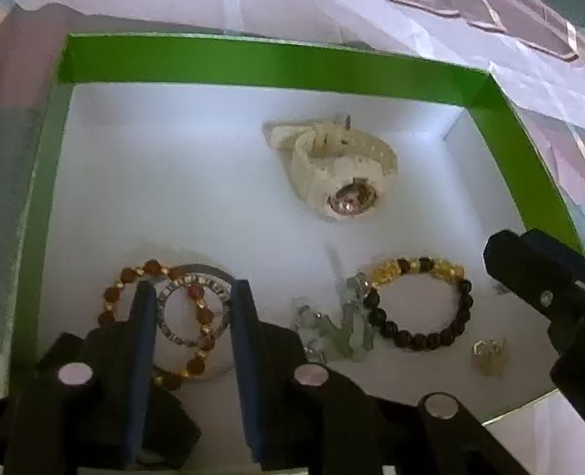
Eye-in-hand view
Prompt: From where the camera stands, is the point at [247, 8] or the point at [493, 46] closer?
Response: the point at [247, 8]

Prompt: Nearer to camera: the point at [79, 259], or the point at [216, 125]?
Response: the point at [79, 259]

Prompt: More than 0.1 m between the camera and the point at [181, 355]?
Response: yes

